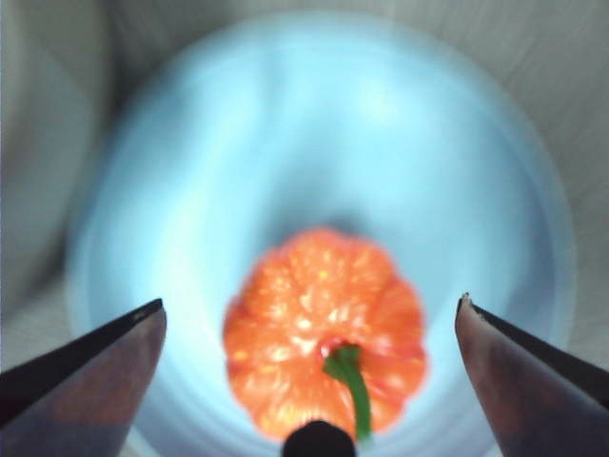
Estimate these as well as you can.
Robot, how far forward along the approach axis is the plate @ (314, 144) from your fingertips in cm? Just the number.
8.9
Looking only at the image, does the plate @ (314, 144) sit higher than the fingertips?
yes
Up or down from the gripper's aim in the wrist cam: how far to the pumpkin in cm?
1.3 down
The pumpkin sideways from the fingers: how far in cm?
0.5 to the right
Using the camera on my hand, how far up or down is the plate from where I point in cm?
3.6 up
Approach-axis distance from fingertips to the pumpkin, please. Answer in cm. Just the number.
0.7
